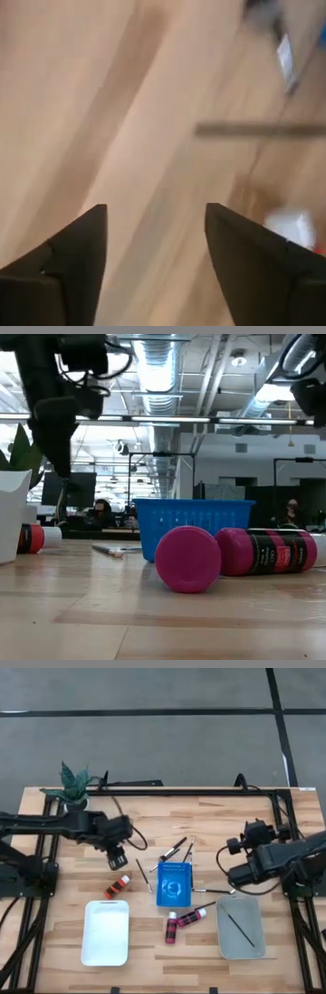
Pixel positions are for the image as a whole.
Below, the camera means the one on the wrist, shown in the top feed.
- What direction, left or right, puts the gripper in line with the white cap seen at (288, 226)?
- From what I can see, right.
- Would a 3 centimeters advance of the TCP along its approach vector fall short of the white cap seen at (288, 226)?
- Yes.
